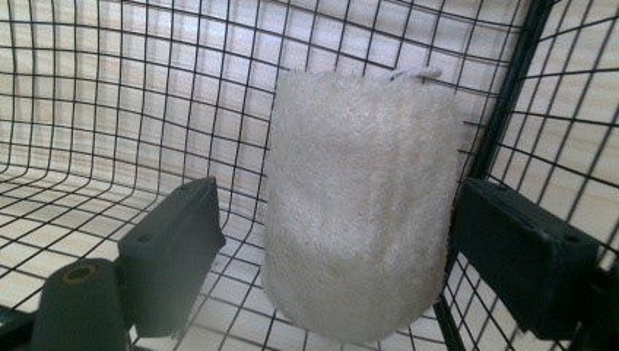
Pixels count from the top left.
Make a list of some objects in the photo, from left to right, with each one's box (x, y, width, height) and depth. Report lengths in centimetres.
1. black wire basket: [0, 0, 619, 350]; 16.0 cm
2. beige loofah sponge: [263, 73, 197, 269]; 8.6 cm

